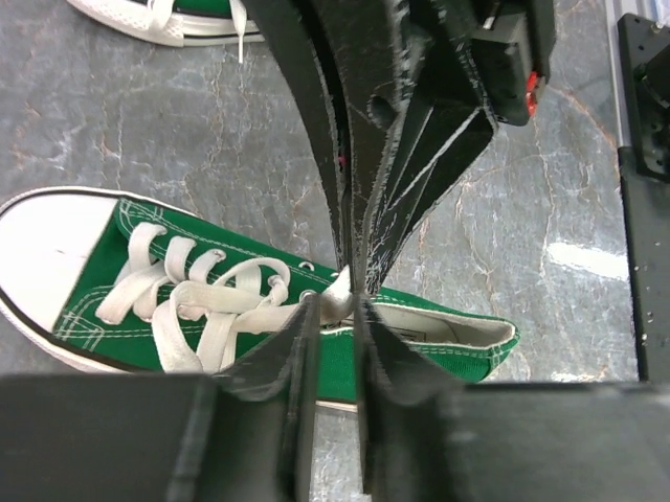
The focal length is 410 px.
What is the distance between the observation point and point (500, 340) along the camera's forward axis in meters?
0.183

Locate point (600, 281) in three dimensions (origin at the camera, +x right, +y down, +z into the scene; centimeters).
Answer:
(19.1, 2.2, 29.9)

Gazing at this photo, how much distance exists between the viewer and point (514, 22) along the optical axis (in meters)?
0.105

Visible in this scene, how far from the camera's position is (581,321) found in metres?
0.284

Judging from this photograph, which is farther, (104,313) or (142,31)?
(142,31)

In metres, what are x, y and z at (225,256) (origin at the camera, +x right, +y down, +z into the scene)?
(-0.055, 0.002, 0.195)

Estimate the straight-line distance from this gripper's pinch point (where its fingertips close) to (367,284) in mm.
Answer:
15

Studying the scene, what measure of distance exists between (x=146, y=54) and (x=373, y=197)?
25.3 centimetres

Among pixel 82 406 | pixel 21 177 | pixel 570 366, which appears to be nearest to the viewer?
pixel 82 406

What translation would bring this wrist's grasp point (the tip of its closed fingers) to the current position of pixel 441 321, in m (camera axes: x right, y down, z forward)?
(0.050, 0.015, 0.047)

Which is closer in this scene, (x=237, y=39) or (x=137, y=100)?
(x=137, y=100)

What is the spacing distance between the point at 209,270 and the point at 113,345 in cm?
6.0

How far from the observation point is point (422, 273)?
272 millimetres

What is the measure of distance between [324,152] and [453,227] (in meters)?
0.182

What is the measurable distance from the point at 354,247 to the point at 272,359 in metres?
0.065

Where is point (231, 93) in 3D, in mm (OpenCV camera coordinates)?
(-78, -114, 293)

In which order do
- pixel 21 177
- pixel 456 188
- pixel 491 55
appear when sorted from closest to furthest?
pixel 491 55 < pixel 21 177 < pixel 456 188

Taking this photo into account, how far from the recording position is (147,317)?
18.6 centimetres

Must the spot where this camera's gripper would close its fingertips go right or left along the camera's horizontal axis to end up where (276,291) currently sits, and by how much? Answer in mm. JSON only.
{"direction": "left", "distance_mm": 25}

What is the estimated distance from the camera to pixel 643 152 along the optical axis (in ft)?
1.140

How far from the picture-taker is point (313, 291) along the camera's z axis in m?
0.185

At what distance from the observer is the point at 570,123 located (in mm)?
355

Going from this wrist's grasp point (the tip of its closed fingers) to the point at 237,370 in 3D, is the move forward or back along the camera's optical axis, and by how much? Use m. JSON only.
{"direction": "back", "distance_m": 0.068}

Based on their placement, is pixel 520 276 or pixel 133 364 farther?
pixel 520 276

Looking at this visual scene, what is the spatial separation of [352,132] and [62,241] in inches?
6.16

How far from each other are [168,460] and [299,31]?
3.89 inches

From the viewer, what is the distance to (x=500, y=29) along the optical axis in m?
0.106
